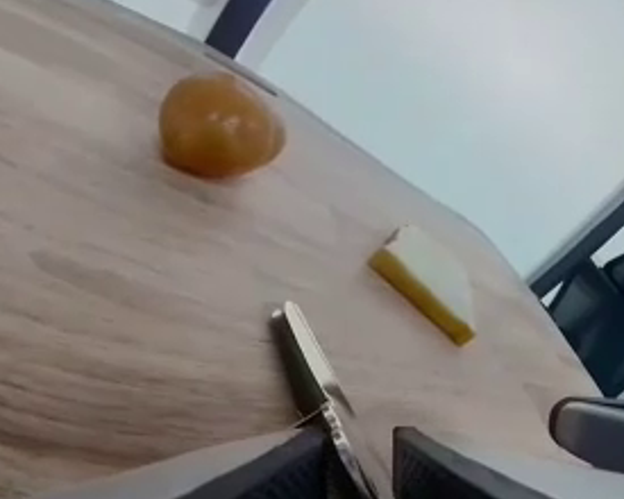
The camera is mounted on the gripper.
Q: What is the distance between the camera and point (105, 51)?
A: 0.273 metres
Q: I need to know if point (98, 271) is closer than 0.1 metres to the camera. Return a boolean.
A: false
Q: distance from camera to point (364, 44)?
A: 0.791 metres
Q: In terms of distance from the camera, does point (545, 162) exceed point (584, 239)? Return a boolean.
A: false
Q: How far into the scene is point (155, 404), counting from the camera?
A: 0.108 metres
Q: What distance is point (282, 291) from the camera at?
A: 0.190 metres
